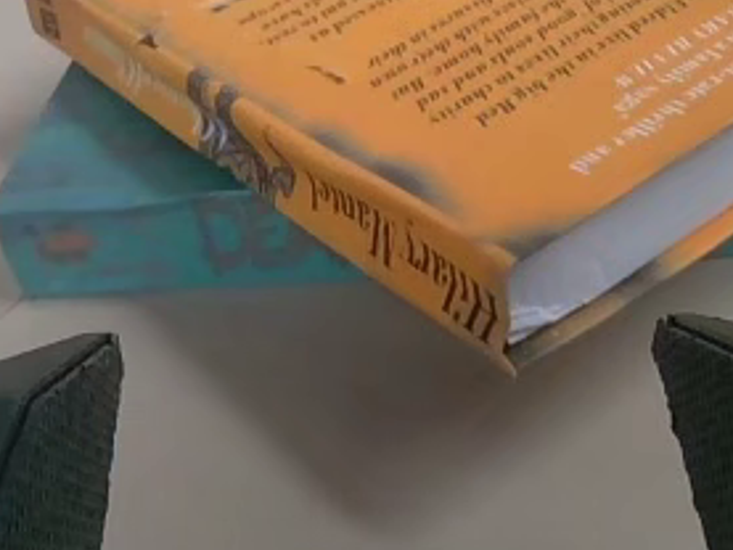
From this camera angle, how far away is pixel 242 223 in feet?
0.83

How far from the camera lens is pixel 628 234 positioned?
0.630 ft

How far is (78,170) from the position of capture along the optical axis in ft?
0.87

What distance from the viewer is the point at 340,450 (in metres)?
0.22

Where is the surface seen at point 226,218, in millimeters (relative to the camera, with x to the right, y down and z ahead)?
(-34, -14, 251)

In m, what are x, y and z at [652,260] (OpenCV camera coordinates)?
(0.054, -0.003, 0.203)

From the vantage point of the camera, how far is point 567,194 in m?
0.18

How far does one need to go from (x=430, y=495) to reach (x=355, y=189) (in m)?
0.06

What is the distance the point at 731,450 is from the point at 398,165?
113 mm

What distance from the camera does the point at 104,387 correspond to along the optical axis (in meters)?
0.10

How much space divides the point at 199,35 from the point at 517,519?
0.439 feet

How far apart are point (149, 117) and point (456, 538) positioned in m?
0.14

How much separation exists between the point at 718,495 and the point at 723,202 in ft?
0.41

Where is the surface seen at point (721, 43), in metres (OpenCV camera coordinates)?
(0.071, -0.047, 0.215)

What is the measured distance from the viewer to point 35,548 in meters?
0.07

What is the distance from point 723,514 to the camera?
3.70 inches

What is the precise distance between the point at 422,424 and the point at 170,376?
0.204 ft

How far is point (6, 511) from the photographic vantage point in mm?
68
